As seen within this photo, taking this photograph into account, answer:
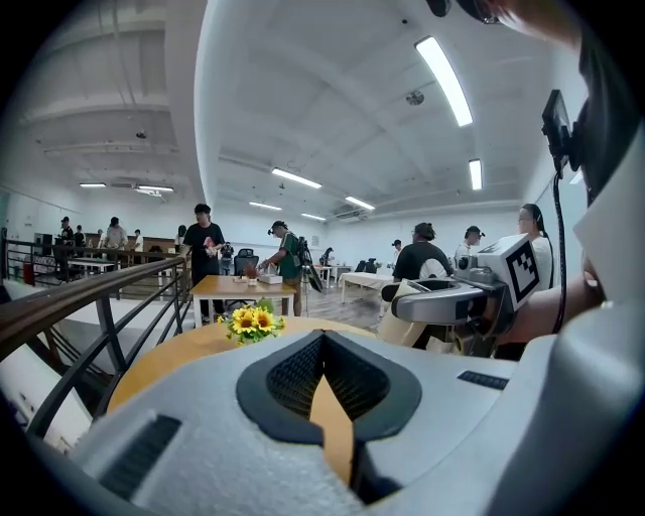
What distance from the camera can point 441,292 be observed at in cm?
13.0

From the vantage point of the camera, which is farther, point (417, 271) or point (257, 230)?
point (257, 230)

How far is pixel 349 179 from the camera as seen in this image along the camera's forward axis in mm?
4402

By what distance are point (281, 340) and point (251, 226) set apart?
6512 millimetres

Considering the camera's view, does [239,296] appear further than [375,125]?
No

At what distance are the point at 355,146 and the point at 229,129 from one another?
8.923 ft

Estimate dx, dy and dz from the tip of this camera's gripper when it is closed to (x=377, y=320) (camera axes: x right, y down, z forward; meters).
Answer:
(1.066, 1.213, 2.684)

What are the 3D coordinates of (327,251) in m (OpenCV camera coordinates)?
(0.165, -0.241, 6.382)

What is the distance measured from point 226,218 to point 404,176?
6405 mm

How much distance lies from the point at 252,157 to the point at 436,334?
14.691ft

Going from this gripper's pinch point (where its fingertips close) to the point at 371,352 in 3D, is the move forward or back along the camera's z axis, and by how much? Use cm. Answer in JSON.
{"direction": "back", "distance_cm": 3.7}

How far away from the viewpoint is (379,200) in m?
5.407

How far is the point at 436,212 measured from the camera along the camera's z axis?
430.0 centimetres

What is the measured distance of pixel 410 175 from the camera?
385.7cm

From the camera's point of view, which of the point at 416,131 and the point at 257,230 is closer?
the point at 416,131

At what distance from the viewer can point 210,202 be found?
3.479 meters

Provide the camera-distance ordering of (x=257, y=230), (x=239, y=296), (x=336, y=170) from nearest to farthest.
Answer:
(x=239, y=296)
(x=336, y=170)
(x=257, y=230)

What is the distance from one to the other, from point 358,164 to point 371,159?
38.5 centimetres

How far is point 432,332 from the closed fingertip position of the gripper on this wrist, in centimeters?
17.0

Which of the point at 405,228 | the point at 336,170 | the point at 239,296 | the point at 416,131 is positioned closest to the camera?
the point at 239,296

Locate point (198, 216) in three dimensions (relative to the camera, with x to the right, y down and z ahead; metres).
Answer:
(-1.740, -0.572, 1.737)

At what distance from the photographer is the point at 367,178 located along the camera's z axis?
4.276 m

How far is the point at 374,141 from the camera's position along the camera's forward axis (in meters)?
2.778

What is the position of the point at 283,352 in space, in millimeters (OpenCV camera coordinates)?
(-21, 51, 73)

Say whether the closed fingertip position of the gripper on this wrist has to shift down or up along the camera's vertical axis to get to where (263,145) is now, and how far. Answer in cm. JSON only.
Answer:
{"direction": "up", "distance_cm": 258.2}

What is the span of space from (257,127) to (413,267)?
3.587 meters

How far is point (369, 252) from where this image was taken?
19.759 feet
